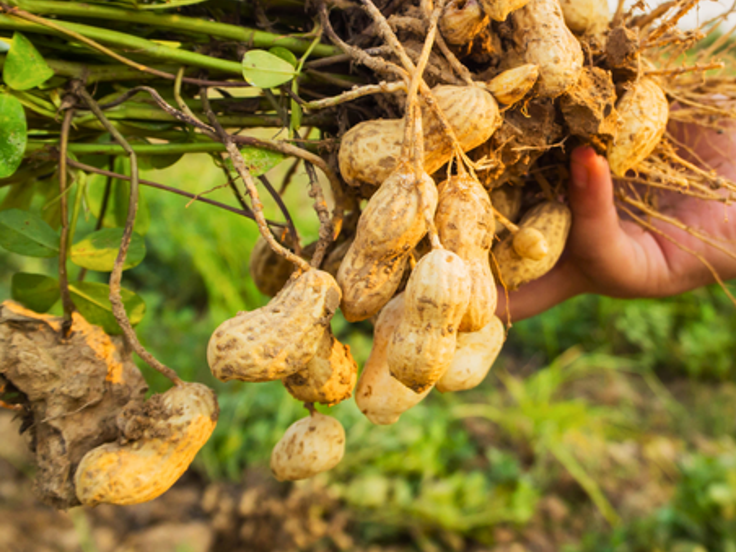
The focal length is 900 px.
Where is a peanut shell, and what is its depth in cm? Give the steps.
Position in the image: (148, 448)
Edge pixels: (83, 503), (214, 394)
Span in the image = √((214 − 83)² + (503 − 394)²) = 170 px
Physical span ≈ 4.2 cm
Distance from the camera = focal length × physical span / span in the image = 900 × 4.2 / 170 = 22.2 cm
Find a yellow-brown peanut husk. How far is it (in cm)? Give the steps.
Position in the image: (385, 241)
Edge pixels: (350, 321), (416, 173)
Span in the image = √((416 − 350)² + (321 − 173)²) = 162 px
Physical span ≈ 3.8 cm
Distance from the camera = focal length × physical span / span in the image = 900 × 3.8 / 162 = 21.1 cm
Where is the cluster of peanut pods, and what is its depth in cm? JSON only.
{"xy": [419, 188], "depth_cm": 20.9}
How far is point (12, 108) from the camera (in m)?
0.22
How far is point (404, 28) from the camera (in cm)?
24.3
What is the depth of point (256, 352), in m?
0.21
